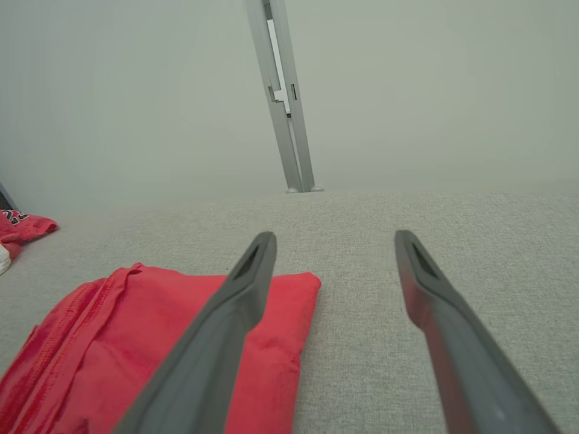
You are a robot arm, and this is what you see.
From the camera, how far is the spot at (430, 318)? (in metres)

0.074 metres.

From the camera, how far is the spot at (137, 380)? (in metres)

0.200 metres.

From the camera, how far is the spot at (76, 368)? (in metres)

0.214 metres.

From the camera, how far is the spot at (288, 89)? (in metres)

0.706 metres.

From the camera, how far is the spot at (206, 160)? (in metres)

0.848 metres.

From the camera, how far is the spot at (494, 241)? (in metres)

0.282 metres.

